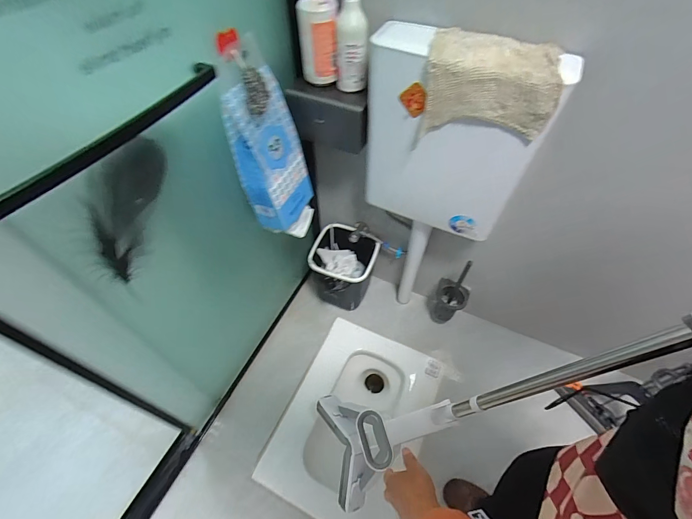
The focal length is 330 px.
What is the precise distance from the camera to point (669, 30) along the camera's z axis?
1.736ft

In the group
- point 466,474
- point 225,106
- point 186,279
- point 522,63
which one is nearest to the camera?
point 522,63

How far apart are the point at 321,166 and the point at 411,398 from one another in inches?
34.17

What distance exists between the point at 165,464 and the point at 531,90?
135.7 cm

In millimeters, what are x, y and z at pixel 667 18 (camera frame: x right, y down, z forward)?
(503, -377, 520)

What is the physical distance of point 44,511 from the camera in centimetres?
100.9

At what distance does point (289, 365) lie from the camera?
127.8 centimetres

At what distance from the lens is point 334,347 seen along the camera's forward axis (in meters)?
1.316

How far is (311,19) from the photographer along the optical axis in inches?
27.45

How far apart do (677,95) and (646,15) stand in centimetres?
16.0

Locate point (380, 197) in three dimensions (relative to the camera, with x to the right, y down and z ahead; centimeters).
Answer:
(9.9, -17.4, 93.9)

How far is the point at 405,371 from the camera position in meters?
1.270

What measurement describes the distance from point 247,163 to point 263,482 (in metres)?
0.957

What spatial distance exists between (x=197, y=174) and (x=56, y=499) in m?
1.119

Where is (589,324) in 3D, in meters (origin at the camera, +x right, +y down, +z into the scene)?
(0.697, 0.187, 0.951)

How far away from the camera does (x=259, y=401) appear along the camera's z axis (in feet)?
3.956

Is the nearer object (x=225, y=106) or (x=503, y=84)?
(x=503, y=84)

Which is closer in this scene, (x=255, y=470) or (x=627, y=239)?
(x=627, y=239)

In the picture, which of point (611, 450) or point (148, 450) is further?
point (148, 450)

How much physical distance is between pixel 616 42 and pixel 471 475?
1.128 meters

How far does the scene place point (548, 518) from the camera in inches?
20.75

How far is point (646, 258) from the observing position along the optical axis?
772 millimetres

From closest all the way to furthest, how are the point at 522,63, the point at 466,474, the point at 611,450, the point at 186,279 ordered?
the point at 611,450
the point at 522,63
the point at 186,279
the point at 466,474
